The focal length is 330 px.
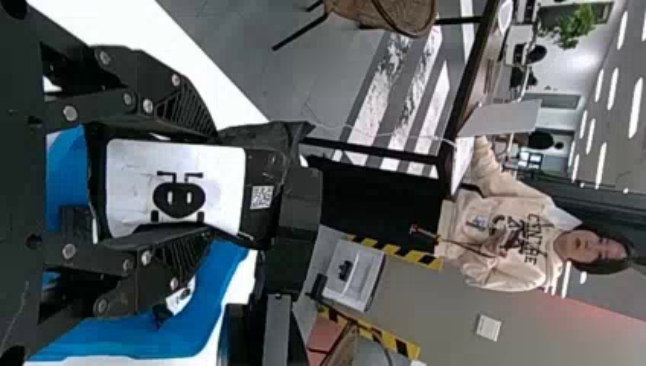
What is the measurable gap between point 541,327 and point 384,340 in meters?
0.96

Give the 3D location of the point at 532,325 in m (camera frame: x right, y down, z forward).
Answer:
(1.274, 0.877, 1.989)

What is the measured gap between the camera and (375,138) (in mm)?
2877

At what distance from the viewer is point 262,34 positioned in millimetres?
1599

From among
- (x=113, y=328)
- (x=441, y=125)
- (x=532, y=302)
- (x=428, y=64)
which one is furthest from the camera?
(x=441, y=125)

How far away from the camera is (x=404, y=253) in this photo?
248.7 cm

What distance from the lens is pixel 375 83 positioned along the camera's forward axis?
269.9 cm

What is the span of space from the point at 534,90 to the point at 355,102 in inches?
347.50

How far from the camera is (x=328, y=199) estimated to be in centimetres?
184.1

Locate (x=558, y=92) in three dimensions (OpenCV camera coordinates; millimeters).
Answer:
(6317, -2409, 8782)

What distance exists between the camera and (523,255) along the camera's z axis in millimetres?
1335

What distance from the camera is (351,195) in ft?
5.82

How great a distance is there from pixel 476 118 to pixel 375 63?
1.54 m

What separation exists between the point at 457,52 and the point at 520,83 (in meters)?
3.97

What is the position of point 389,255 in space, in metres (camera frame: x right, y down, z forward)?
(0.503, 0.564, 2.523)

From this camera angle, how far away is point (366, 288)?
94.01 inches

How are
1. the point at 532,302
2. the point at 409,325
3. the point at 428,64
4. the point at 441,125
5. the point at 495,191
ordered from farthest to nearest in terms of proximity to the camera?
the point at 441,125 → the point at 428,64 → the point at 409,325 → the point at 532,302 → the point at 495,191

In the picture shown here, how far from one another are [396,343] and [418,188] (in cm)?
119.5

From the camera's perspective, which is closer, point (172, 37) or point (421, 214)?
point (172, 37)

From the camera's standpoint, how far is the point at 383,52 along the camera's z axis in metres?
2.73

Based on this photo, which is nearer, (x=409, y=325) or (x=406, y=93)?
(x=409, y=325)

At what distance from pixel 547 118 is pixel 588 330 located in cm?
904.2

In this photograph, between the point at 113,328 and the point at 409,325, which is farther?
the point at 409,325
